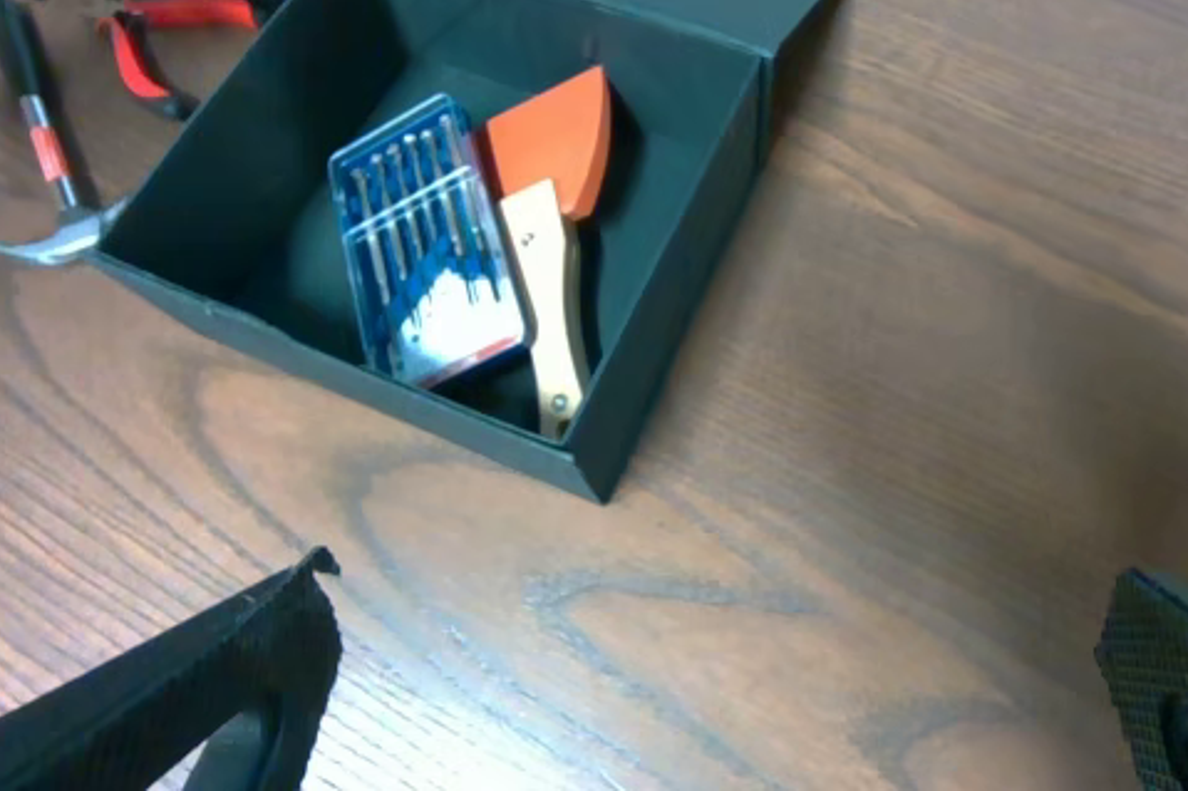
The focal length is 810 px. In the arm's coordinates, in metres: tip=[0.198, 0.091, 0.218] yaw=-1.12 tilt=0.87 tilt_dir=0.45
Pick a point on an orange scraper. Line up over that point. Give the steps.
Orange scraper: at (551, 132)
Where the gripper would land: (713, 697)
Error right in the image ≈ -0.075 m
Error up in the image ≈ 0.233 m
Image right, in the arm's axes = (cos(yaw), sin(yaw)) = (cos(-1.12), sin(-1.12)) = (0.436, -0.900)
Image up, in the arm's axes = (-sin(yaw), cos(yaw)) = (0.900, 0.436)
Move = error right × image right + error up × image up = -0.075 × (0.436, -0.900) + 0.233 × (0.900, 0.436) = (0.177, 0.169) m
Goal = tip + move = (0.198, 0.091) + (0.177, 0.169) = (0.375, 0.260) m
Distance to move = √(0.177² + 0.169²) = 0.245 m
Lined up already (within 0.02 m)? 0.245 ≥ 0.02, so no
